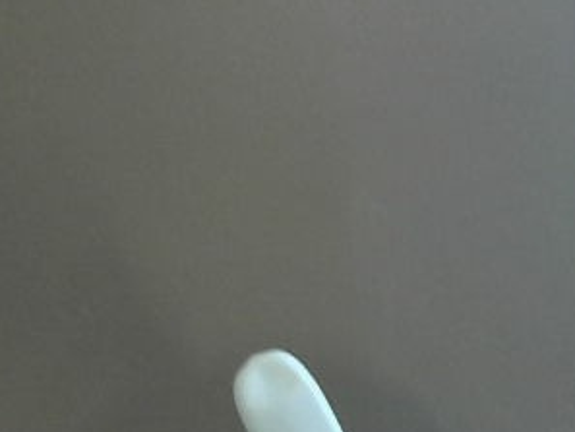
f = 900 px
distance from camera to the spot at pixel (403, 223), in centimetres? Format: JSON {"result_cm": 26.8}
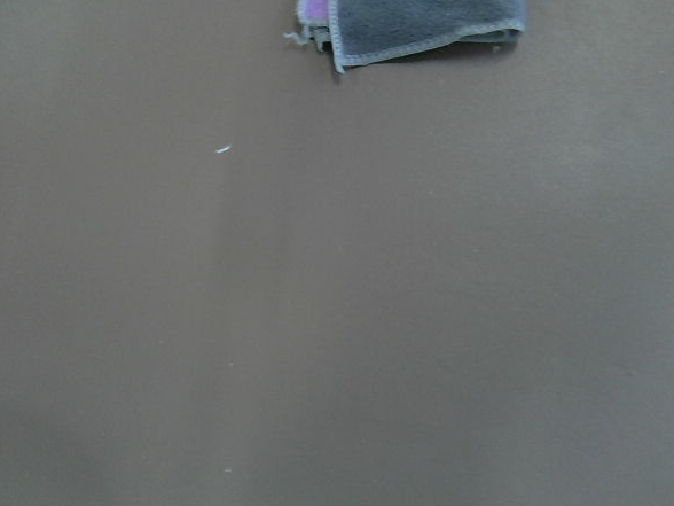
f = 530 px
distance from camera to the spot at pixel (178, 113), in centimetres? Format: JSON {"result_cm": 33.3}
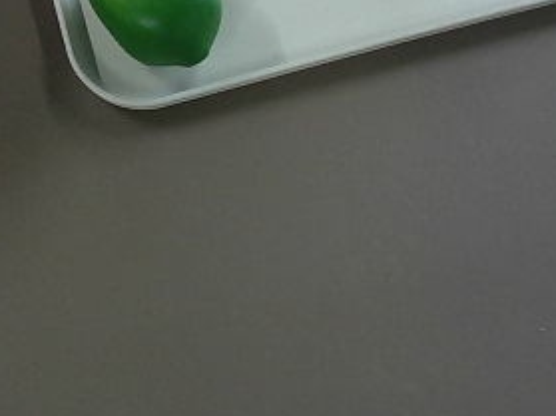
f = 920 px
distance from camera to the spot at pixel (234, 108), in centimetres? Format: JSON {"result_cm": 41.3}
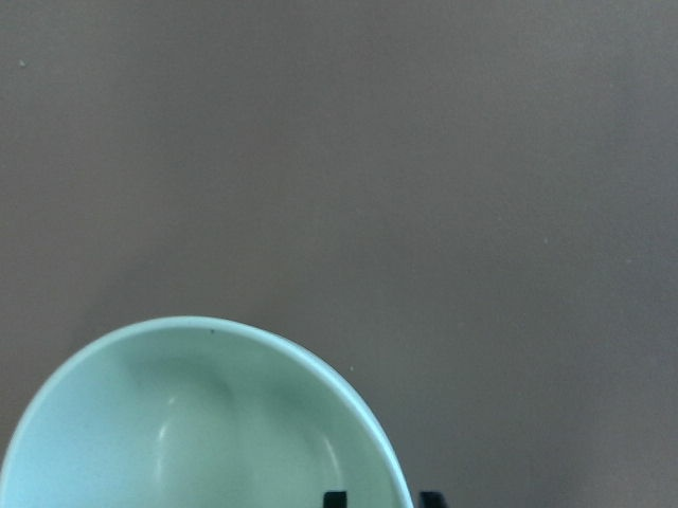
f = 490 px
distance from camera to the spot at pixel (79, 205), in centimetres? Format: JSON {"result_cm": 23.2}
